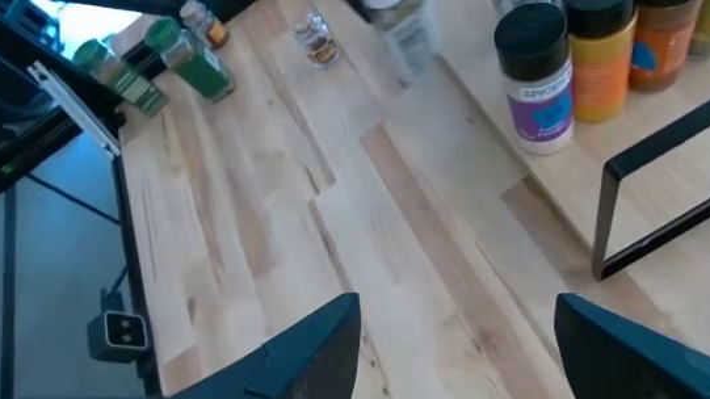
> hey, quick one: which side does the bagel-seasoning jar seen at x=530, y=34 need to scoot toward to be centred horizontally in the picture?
Left
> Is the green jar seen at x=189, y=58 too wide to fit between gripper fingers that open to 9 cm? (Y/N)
N
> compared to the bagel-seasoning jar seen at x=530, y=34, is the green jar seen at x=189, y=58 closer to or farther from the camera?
Farther
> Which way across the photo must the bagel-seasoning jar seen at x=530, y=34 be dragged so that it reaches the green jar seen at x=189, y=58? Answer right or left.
Left
